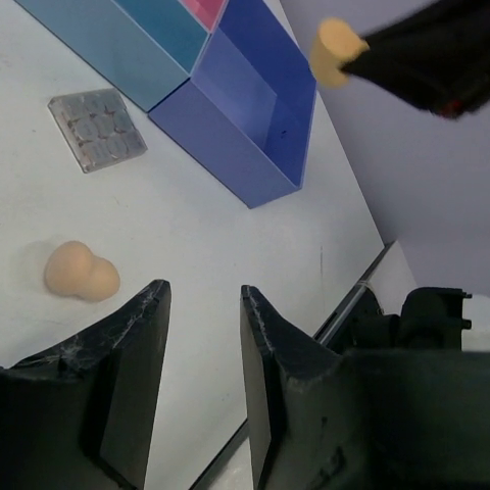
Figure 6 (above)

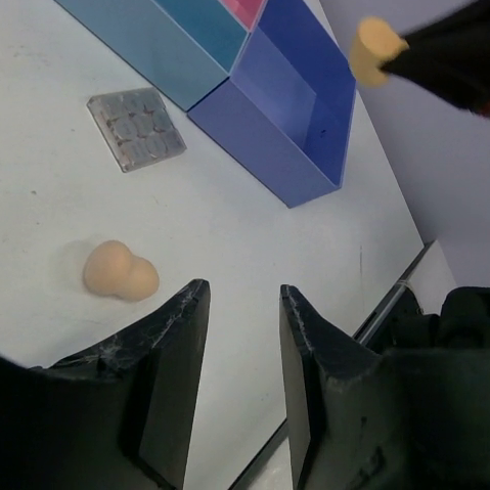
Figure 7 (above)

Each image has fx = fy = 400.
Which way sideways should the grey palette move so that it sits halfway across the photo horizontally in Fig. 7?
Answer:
right
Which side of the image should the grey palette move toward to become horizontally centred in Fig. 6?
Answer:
right
